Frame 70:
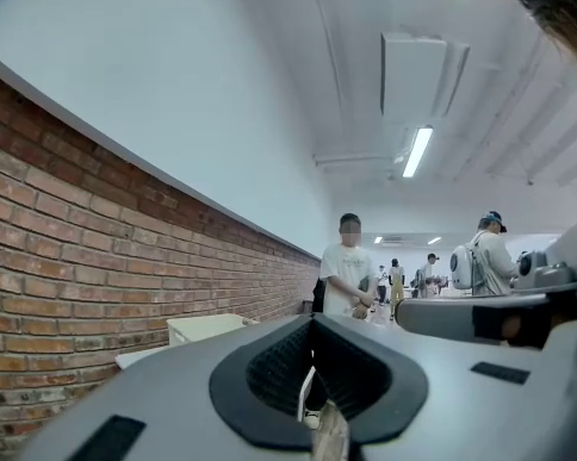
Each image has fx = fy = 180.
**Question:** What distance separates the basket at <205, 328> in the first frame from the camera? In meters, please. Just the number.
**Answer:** 0.72

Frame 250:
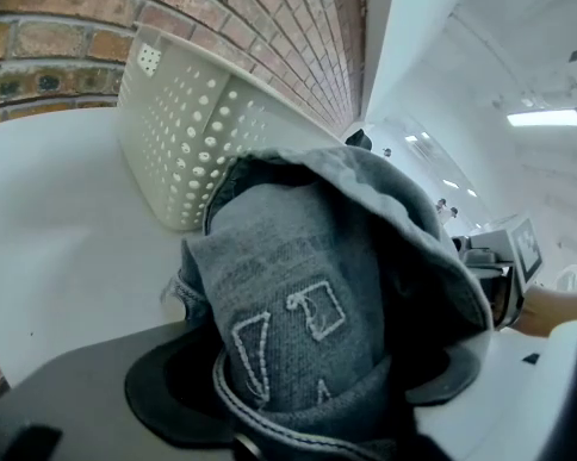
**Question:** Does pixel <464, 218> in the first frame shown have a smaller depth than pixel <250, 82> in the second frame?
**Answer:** nope

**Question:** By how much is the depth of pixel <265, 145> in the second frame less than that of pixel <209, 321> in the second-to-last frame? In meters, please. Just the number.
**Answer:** 0.61

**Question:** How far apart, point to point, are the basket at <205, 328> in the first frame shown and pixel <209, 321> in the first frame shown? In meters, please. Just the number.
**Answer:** 0.04

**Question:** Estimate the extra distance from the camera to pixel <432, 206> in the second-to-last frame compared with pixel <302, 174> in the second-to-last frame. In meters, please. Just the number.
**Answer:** 1.08

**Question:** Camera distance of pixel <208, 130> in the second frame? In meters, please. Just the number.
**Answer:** 0.10

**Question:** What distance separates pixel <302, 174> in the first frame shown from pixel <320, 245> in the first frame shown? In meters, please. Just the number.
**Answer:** 1.26

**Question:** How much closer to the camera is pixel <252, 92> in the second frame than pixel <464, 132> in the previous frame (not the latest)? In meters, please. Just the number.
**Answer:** 1.71

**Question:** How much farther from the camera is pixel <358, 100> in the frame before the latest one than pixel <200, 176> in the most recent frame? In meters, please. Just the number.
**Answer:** 1.67

